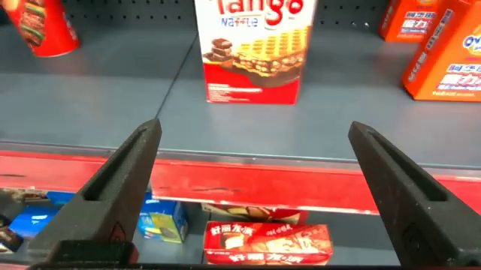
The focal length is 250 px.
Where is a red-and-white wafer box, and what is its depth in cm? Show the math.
Position in the image: (254, 49)
Opposite edges: (201, 52), (306, 52)
Span in pixels = 306 - 201 = 105 px
Actual span ≈ 9.3 cm
Distance from the camera = focal length × actual span / span in pixels = 250 × 9.3 / 105 = 22.1 cm
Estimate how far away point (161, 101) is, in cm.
27.8
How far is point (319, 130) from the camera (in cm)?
23.6
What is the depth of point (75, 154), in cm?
22.9
